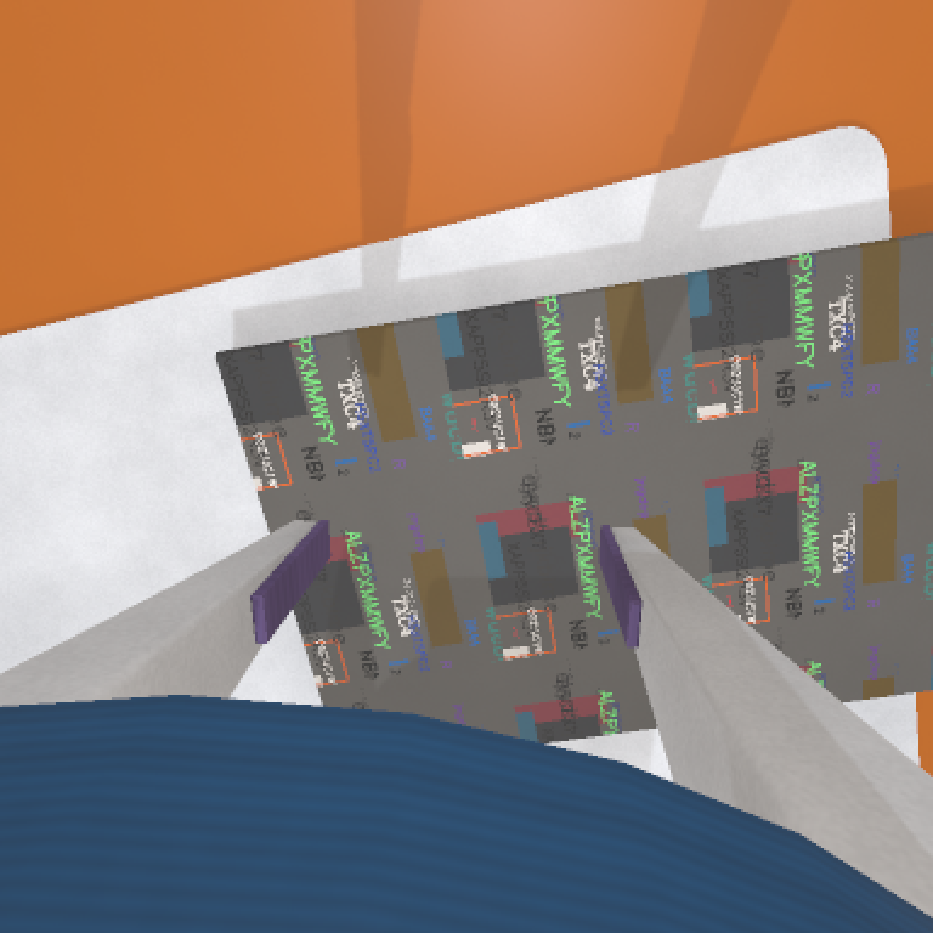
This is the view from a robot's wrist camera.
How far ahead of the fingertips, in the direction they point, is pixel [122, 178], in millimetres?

approx. 47 millimetres

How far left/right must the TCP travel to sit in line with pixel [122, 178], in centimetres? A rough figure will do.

9 centimetres to the left

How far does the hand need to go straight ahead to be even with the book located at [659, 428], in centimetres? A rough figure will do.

approx. 3 centimetres

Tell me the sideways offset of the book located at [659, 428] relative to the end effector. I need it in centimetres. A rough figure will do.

5 centimetres to the right

